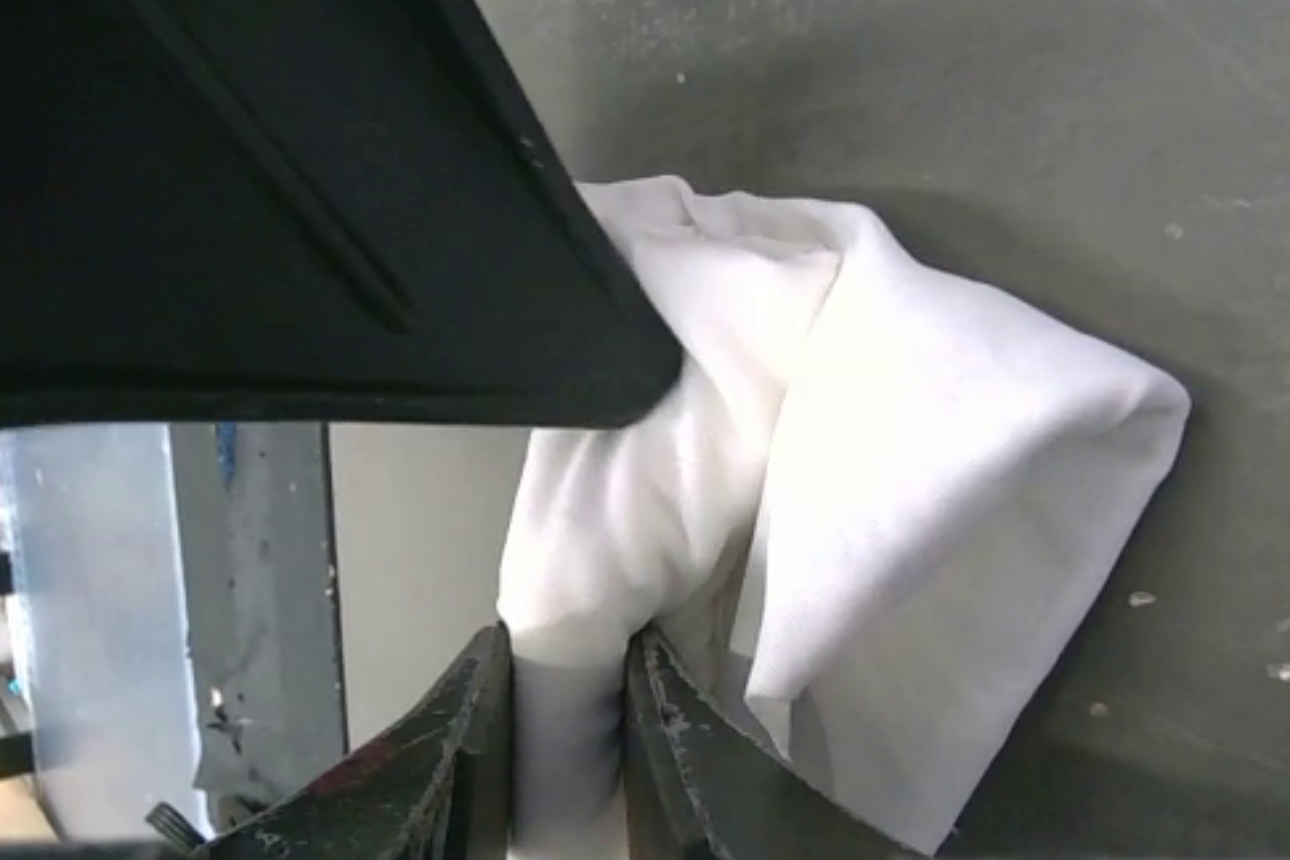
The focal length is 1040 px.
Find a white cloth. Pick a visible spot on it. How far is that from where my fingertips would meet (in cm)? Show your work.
Where the fingertips would meet: pixel (570, 654), depth ~ 14.9 cm
White cloth: pixel (925, 463), depth ~ 10.5 cm
Ahead = object depth - fingertip depth = 10.5 - 14.9 = -4.4 cm
Right of the fingertips ~ 3.7 cm
Down from the fingertips ~ -2.5 cm
Total distance = sqrt(ahead**2 + right**2 + down**2) = sqrt((-4.4)**2 + 3.7**2 + (-2.5)**2) = 6.3 cm
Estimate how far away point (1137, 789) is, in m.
0.104
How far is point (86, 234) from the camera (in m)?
0.087
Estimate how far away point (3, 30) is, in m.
0.079
